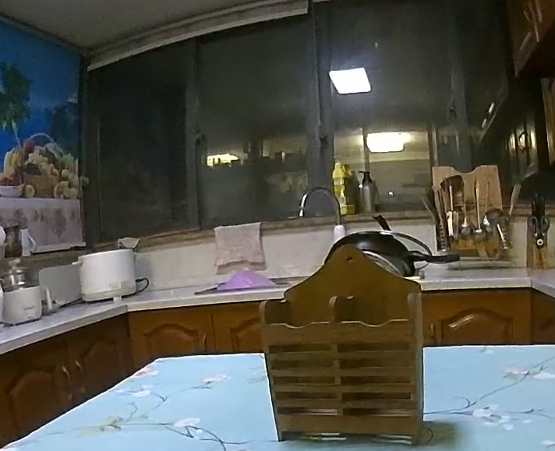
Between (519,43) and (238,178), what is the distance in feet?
4.456

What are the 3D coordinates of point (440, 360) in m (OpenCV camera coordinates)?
(0.225, 0.182, 0.613)

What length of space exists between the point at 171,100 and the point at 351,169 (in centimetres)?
98.7

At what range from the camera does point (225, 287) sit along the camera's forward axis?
167.5cm

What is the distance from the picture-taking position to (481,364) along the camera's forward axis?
57.3 cm

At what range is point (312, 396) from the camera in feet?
1.335

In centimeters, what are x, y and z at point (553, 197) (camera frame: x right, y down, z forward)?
(113.8, -17.8, 179.8)

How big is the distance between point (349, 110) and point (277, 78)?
37.8 cm

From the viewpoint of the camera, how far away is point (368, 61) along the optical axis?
2111mm

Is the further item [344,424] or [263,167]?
[263,167]

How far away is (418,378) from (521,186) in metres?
1.744

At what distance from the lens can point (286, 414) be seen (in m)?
0.415

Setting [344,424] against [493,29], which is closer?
[344,424]

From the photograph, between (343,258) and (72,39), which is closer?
(343,258)

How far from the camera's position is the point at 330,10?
2.166 metres

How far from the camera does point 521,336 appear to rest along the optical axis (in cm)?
125.4

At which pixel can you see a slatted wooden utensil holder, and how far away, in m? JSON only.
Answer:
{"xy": [345, 366], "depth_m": 0.397}

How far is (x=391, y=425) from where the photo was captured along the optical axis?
14.94 inches
